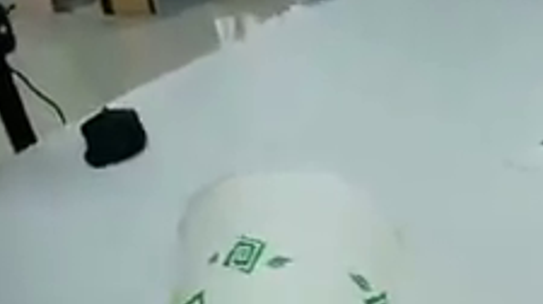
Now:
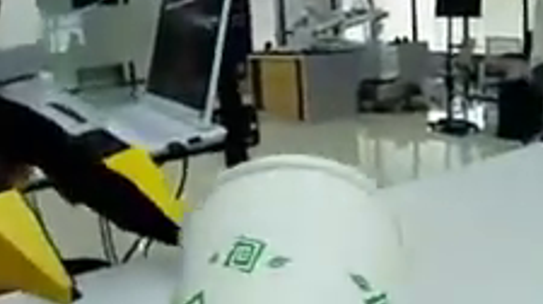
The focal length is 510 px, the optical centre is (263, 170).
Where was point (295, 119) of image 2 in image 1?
[147, 15]
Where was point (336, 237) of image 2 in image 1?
moved
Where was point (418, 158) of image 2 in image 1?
[283, 26]
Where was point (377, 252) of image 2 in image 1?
moved
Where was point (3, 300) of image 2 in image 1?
out of view
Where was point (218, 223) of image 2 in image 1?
moved
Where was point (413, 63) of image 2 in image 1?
out of view
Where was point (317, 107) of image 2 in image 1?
out of view
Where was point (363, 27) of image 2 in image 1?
out of view
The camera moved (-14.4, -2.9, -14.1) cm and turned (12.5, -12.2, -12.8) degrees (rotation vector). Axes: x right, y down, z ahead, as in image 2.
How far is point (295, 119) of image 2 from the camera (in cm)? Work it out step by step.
In image 1: (147, 15)
Lens distortion: too large to triangulate
Depth by eye ~ 507.9 cm
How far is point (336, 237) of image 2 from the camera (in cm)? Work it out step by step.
In image 1: it moved, so can't triangulate
Depth by eye ~ 12.0 cm
